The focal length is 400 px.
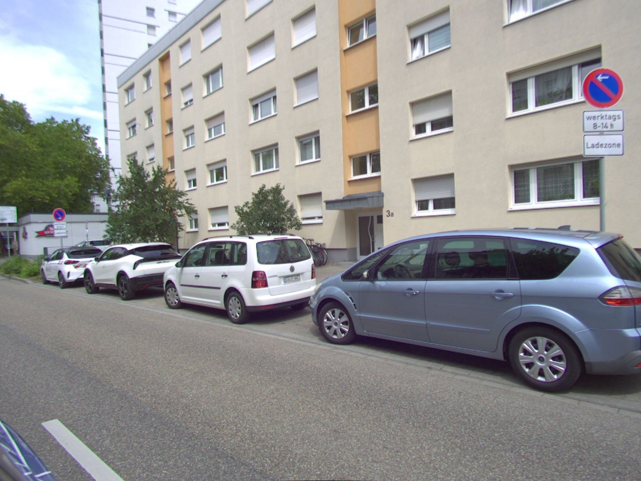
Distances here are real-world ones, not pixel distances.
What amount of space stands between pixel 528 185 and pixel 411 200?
12.9 feet

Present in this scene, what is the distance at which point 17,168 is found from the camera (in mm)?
44952

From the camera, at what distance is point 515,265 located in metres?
4.15

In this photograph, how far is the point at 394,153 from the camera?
15.2 meters

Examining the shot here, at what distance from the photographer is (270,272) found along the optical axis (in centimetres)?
731

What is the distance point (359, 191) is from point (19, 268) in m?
18.3

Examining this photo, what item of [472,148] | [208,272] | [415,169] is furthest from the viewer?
[415,169]

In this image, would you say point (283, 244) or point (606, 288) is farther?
point (283, 244)

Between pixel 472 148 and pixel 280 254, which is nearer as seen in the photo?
pixel 280 254

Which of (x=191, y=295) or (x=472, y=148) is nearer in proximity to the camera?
(x=191, y=295)

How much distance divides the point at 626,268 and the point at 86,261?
1388cm

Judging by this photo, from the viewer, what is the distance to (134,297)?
10673mm

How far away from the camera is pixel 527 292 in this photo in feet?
13.4

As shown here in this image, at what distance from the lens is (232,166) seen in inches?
917

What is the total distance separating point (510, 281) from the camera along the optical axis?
4.14 m

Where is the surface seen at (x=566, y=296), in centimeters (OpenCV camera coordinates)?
(237, 52, 381)

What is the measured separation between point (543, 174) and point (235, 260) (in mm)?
9849

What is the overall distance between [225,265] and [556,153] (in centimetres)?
976

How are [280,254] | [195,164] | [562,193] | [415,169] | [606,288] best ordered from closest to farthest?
[606,288], [280,254], [562,193], [415,169], [195,164]

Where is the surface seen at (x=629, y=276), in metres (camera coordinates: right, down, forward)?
(2.83, 0.32, 3.61)

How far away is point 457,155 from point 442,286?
32.3 feet

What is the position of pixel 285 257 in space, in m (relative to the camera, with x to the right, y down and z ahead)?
(-0.66, 0.31, 7.49)

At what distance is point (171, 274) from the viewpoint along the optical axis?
934cm
